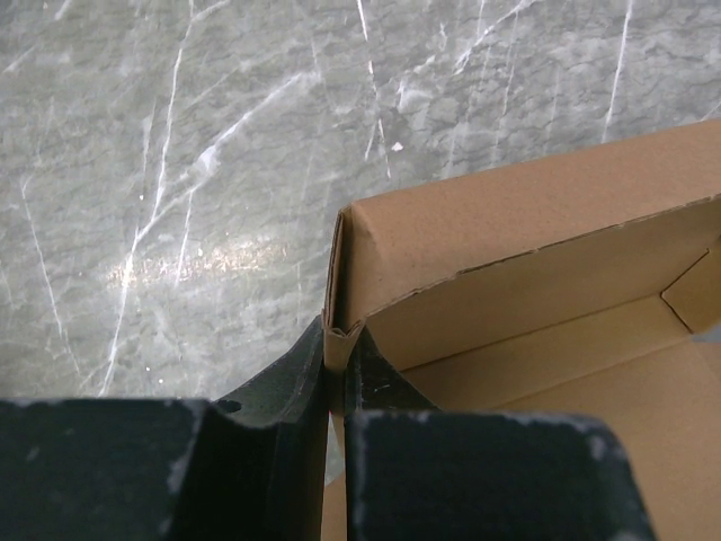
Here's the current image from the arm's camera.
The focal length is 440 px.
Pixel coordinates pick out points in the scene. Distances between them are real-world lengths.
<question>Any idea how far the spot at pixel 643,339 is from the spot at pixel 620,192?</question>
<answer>15.0 centimeters</answer>
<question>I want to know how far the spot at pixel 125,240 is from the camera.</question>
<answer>26.9 centimeters</answer>
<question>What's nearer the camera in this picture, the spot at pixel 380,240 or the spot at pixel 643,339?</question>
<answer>the spot at pixel 380,240</answer>
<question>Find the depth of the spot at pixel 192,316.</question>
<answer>26.9 centimeters</answer>
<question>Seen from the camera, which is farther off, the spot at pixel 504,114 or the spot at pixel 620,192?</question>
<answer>the spot at pixel 504,114</answer>
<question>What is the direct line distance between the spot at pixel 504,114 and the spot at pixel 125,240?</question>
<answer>25.9 centimeters</answer>
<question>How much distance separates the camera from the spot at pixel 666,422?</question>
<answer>20.4 centimeters</answer>
